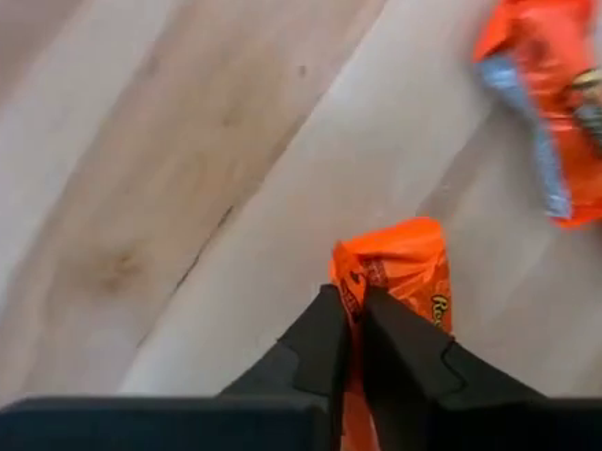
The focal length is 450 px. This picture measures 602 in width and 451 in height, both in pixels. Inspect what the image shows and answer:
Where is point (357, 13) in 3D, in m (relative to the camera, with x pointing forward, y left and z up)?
(0.117, -0.015, 0.056)

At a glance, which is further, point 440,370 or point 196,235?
point 196,235

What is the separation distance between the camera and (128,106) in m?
0.115

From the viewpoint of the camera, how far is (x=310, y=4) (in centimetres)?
11.5

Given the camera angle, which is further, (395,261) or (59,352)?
(59,352)

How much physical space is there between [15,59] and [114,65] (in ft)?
0.074

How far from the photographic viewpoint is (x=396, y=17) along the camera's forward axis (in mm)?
119

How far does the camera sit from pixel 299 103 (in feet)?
0.397

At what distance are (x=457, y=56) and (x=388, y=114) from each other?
25 millimetres

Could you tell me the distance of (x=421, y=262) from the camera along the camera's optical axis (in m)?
0.104

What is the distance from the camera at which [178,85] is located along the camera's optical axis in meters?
0.115

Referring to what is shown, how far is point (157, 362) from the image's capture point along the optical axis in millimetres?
135

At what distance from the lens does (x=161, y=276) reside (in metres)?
0.128

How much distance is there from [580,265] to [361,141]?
91 mm

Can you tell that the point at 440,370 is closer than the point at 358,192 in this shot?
Yes

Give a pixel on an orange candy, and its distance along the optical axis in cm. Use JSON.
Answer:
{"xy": [398, 280], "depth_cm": 10.3}

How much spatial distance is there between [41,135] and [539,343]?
0.170m

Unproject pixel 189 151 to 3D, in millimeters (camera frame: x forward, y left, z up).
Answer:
(120, 30, 20)
